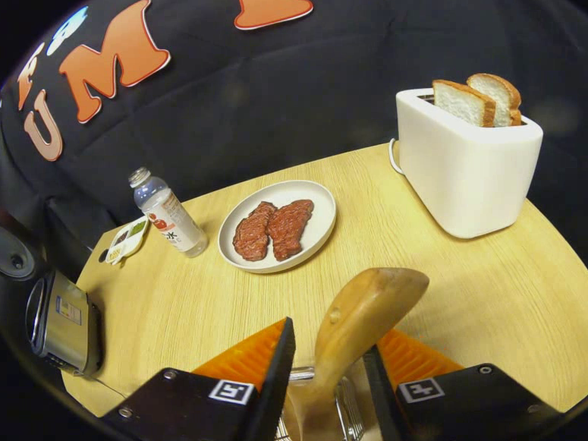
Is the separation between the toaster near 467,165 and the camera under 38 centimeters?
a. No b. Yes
b
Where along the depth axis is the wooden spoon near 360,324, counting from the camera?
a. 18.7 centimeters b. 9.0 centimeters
b
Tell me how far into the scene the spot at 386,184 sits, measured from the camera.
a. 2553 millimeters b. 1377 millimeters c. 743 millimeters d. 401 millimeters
d
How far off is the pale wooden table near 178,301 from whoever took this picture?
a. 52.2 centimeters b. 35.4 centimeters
b
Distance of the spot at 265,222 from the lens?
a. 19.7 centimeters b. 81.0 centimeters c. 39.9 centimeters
c
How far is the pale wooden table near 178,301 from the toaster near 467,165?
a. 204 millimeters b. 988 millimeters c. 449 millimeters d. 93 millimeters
c
